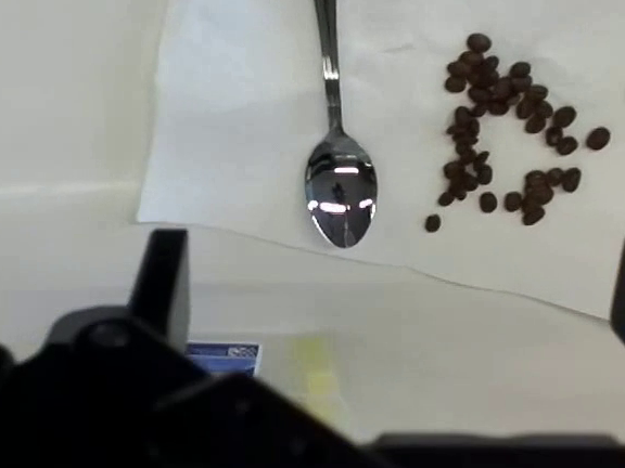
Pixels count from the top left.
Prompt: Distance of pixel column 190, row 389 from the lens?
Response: 9.7 centimeters

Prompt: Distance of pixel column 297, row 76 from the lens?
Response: 36.6 centimeters

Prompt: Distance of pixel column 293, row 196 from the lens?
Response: 39.9 centimeters

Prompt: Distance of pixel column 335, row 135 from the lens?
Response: 37.8 centimeters

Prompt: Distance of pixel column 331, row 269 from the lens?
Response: 42.1 centimeters

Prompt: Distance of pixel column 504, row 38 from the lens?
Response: 35.9 centimeters

